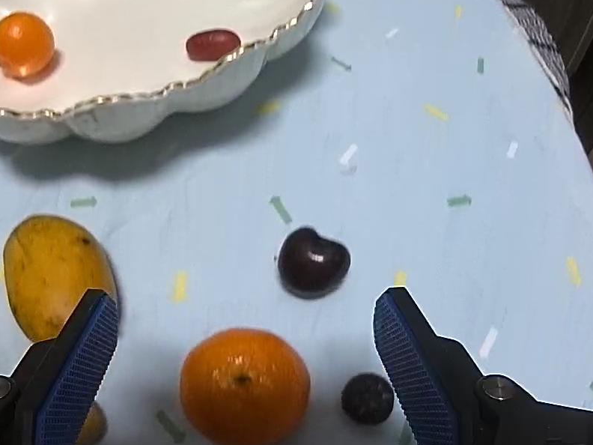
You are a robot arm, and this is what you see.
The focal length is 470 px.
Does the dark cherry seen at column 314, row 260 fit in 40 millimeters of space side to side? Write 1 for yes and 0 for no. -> 1
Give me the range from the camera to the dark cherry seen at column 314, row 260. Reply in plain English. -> In camera coordinates, the dark cherry seen at column 314, row 260 has a depth of 182 millimeters.
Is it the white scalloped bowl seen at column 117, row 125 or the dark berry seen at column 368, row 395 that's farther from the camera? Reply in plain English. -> Comparing the dark berry seen at column 368, row 395 and the white scalloped bowl seen at column 117, row 125, the more distant object is the white scalloped bowl.
